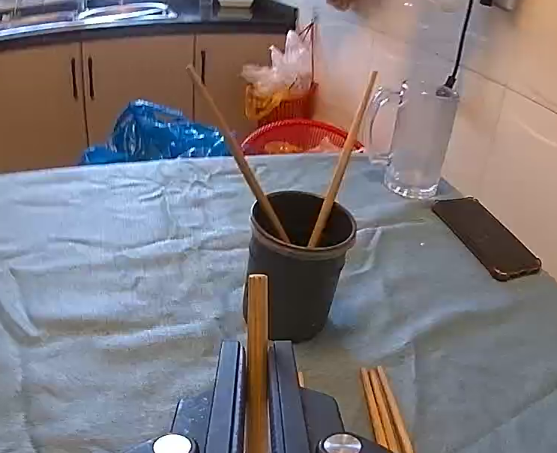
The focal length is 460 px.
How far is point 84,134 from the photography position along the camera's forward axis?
1.423 meters

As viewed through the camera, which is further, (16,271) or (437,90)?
(437,90)

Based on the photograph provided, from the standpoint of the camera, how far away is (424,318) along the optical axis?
418 mm

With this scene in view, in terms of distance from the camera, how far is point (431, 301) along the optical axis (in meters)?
0.440

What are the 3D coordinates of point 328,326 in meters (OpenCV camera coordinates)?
(0.045, 0.088, 0.399)

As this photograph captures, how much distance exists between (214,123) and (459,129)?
3.132 feet

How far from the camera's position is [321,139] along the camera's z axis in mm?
1096

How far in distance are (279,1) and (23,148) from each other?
104.8 centimetres

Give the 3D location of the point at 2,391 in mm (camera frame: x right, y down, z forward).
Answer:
(-207, 124, 287)

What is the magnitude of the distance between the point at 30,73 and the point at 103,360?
1267 mm

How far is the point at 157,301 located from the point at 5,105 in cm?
125.2

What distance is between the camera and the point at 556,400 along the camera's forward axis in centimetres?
33.7

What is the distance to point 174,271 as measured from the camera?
43.6cm

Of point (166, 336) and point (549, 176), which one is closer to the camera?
point (166, 336)

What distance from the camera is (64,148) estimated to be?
1423 millimetres

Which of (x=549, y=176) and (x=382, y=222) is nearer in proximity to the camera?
(x=382, y=222)

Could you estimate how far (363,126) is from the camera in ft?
3.763

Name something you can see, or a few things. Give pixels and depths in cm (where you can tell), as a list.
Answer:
- black phone [486, 240]: 53.6 cm
- glass mug [418, 140]
- table [82, 261]: 43.1 cm
- dark grey utensil cup [297, 276]: 33.6 cm
- upright chopstick [255, 449]
